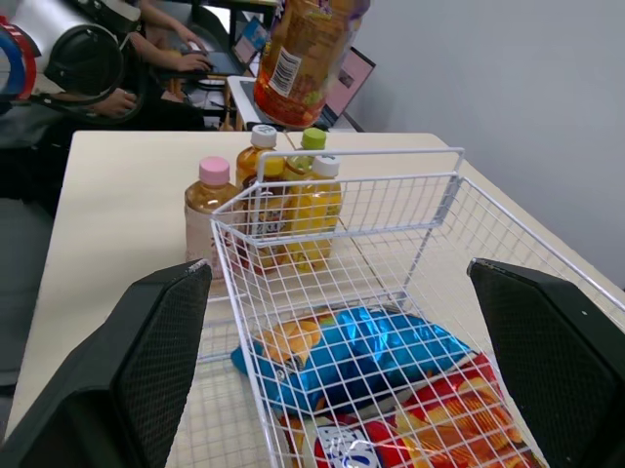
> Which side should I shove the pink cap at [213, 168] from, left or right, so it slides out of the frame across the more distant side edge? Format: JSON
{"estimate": "left"}
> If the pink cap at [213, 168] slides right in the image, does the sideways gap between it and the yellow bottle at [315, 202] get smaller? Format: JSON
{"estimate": "yes"}
